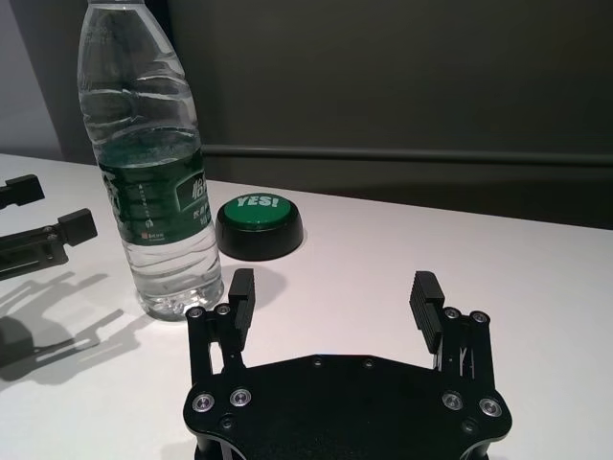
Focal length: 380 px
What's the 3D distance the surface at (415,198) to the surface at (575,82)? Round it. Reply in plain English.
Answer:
The 3D distance between the surface at (415,198) and the surface at (575,82) comes to 39 cm.
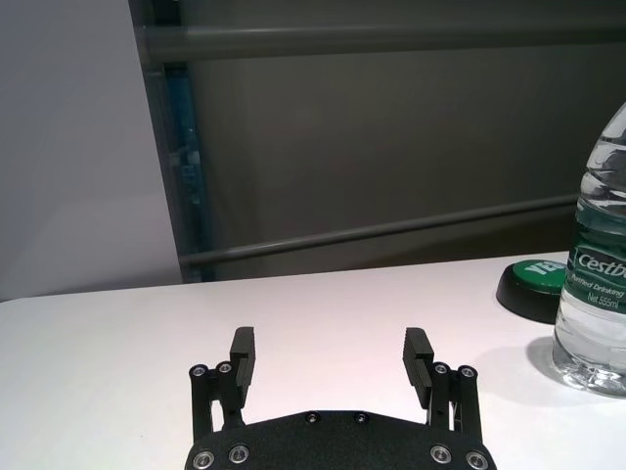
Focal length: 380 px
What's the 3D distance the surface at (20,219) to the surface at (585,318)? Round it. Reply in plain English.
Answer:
The 3D distance between the surface at (20,219) and the surface at (585,318) comes to 59 cm.
